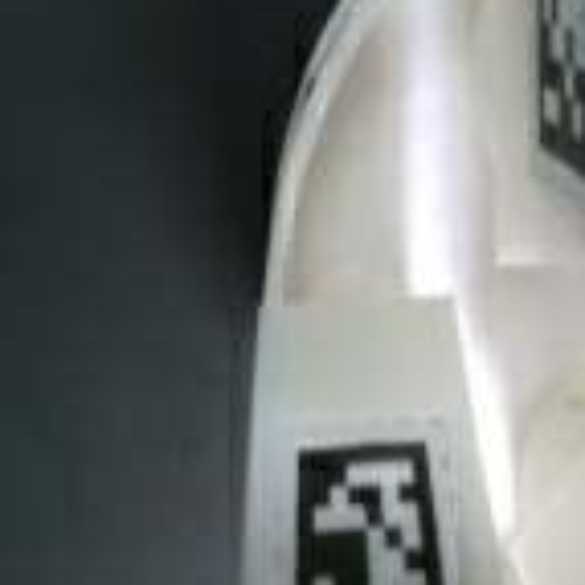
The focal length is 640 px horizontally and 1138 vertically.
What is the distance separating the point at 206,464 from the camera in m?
0.152

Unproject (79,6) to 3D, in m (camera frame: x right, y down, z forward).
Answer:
(-0.043, -0.033, 0.137)

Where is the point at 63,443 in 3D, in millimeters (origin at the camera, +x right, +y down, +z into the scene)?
(-52, 19, 150)

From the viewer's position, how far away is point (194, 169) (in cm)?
14.2

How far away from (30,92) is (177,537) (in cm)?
6.4

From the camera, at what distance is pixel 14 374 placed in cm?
14.8

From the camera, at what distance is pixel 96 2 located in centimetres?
13.7

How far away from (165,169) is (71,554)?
5.7cm

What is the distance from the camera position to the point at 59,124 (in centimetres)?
14.0

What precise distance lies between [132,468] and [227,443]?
0.022 meters

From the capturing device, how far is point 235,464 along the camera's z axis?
6.01 inches

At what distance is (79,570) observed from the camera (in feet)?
0.509

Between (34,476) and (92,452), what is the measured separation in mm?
13

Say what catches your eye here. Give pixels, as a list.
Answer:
- leg (378, 497)

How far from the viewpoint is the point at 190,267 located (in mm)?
145
